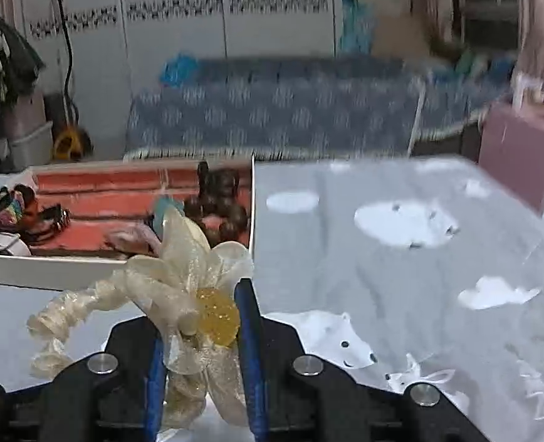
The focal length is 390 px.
The direct distance between the surface at (x=454, y=150) and the surface at (x=425, y=83) works out to 0.4 meters.
The surface at (x=408, y=12) is more remote from the camera than the surface at (x=454, y=150) by 1.5 meters.
Checking the surface at (x=168, y=56) against the surface at (x=496, y=31), the farther from the camera turns out to be the surface at (x=168, y=56).
From the lens, the surface at (x=84, y=36) is about 3.0 meters away.
The distance between the lens and the surface at (x=17, y=98) is 2.2 meters.
The Euclidean distance from the surface at (x=496, y=31) to the surface at (x=408, y=12) measures 1.1 meters.
The camera sees the surface at (x=425, y=83) at a depth of 1.6 meters.
